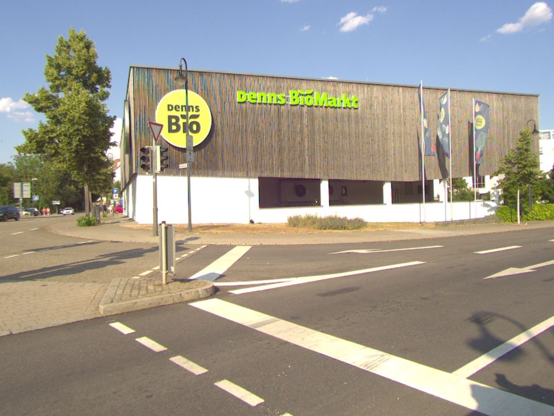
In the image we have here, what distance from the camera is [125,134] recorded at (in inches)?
861

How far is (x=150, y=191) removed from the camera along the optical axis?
21.2 m

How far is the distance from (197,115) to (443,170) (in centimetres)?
1696

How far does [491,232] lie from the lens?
18.9 metres

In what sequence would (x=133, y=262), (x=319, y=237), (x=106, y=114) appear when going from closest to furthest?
(x=133, y=262) < (x=319, y=237) < (x=106, y=114)

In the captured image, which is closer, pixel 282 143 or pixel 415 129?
pixel 282 143

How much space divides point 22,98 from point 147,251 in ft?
45.4

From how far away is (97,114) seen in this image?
1944 cm

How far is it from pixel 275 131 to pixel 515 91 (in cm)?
1893

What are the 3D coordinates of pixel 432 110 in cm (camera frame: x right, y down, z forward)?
(1025, -622, 2820)

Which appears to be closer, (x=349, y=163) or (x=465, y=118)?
(x=349, y=163)

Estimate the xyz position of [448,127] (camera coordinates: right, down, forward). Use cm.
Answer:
(1038, -472, 2606)

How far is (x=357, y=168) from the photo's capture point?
26.0m

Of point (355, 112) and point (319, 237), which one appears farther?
point (355, 112)

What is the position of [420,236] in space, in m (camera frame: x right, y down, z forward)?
(5.47, 1.05, 16.36)

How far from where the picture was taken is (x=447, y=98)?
1026 inches

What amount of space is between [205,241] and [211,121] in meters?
10.3

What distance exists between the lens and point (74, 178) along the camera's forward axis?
2041cm

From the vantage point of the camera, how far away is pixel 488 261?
33.9 ft

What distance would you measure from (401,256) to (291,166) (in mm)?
13988

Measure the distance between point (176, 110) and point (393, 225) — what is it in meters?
12.8

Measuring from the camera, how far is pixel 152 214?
21.5 meters

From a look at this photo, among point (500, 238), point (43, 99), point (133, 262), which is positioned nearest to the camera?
point (133, 262)
